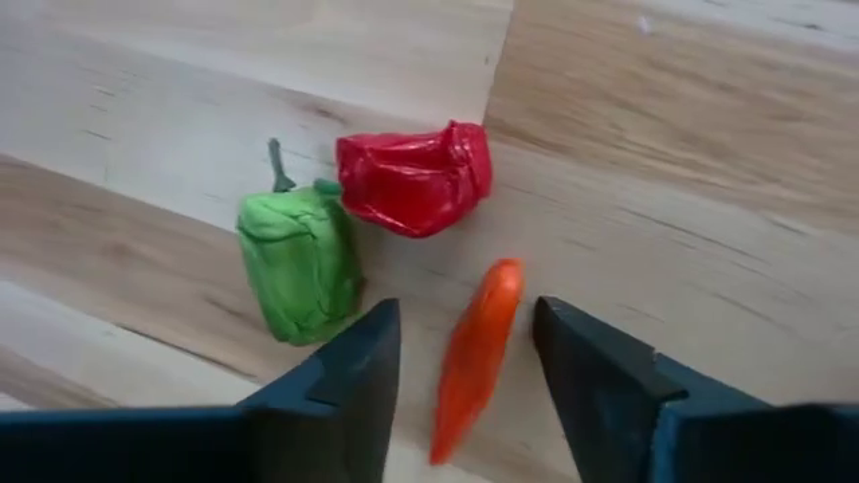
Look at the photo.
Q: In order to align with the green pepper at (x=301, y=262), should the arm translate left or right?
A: left
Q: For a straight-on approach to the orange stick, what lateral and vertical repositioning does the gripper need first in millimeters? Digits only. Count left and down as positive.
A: (3, 6)
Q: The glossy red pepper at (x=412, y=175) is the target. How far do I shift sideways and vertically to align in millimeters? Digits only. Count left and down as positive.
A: (15, -37)
